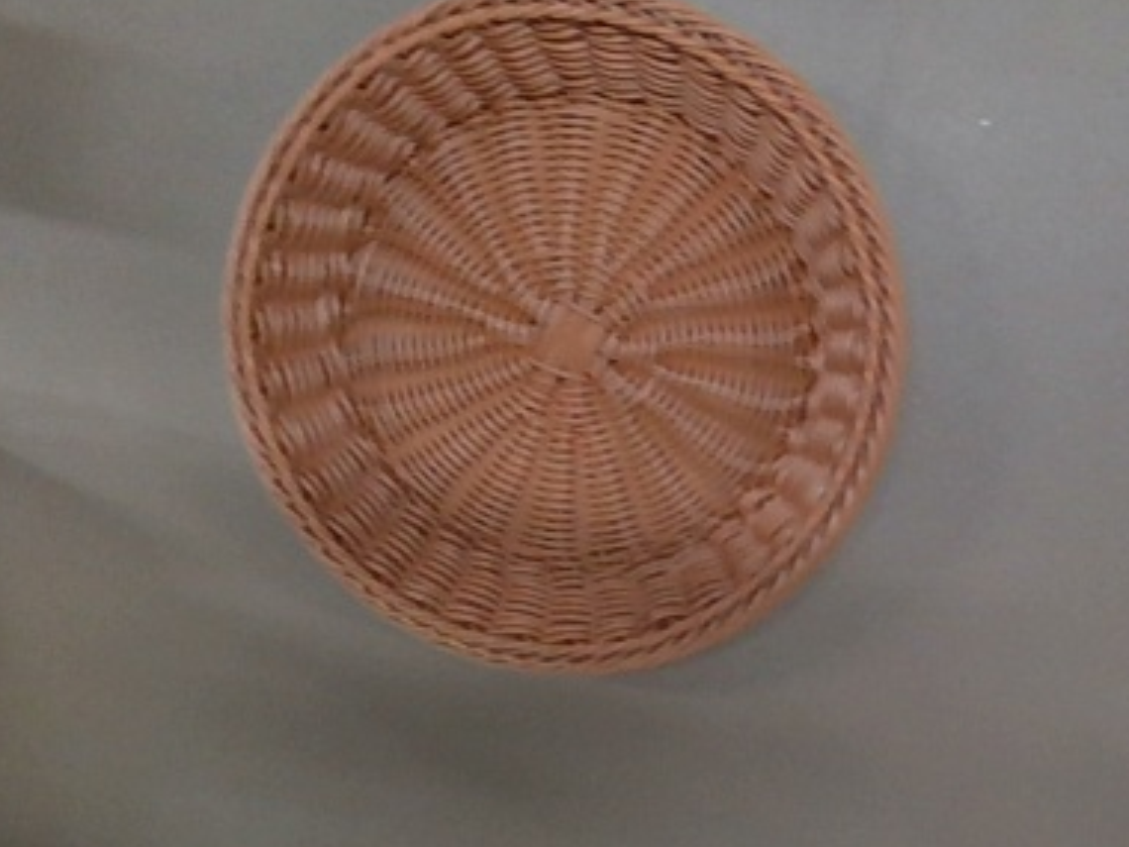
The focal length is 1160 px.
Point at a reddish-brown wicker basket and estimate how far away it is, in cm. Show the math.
Pixel: (565, 334)
Edges: (227, 326), (901, 326)
Size in pixels = 901 − 227 = 674 px
True size ≈ 28.9 cm
Distance = focal length × true size / size in pixels = 1160 × 28.9 / 674 = 49.7 cm
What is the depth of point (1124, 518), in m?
0.557
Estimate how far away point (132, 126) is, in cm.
53.1
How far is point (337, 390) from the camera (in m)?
0.535
